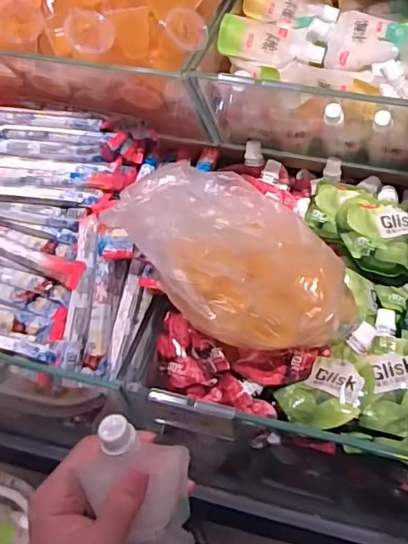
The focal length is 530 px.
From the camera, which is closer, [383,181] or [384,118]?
[384,118]

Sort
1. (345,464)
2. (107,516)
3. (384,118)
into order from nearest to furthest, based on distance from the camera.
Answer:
(107,516)
(384,118)
(345,464)

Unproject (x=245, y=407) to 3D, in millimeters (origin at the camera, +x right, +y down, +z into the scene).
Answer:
(43, 123, 515)

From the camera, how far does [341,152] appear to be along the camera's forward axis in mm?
600

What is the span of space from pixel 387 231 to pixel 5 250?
41.0 cm

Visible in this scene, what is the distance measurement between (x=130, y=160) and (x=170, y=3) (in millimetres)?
190

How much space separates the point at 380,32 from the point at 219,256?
0.320 m

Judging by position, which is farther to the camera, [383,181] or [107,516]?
[383,181]

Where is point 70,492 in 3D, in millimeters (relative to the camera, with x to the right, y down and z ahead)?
(-83, 139, 375)

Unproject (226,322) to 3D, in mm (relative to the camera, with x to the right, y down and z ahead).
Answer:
(21, 39, 459)

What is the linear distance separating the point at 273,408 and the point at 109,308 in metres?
0.199

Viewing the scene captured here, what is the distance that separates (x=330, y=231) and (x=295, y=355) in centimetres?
13.8

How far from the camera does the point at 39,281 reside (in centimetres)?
61.6

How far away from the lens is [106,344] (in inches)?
22.63

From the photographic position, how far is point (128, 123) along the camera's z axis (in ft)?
2.100

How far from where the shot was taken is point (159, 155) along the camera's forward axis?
683 mm

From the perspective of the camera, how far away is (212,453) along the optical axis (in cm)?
64.4

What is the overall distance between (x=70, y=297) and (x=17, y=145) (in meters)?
0.199

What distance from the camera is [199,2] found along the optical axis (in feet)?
1.866

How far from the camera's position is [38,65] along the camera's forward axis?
23.62 inches

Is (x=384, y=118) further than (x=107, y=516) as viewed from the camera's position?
Yes

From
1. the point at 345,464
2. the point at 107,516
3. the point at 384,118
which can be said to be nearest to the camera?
the point at 107,516

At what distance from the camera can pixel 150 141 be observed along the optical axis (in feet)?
2.154
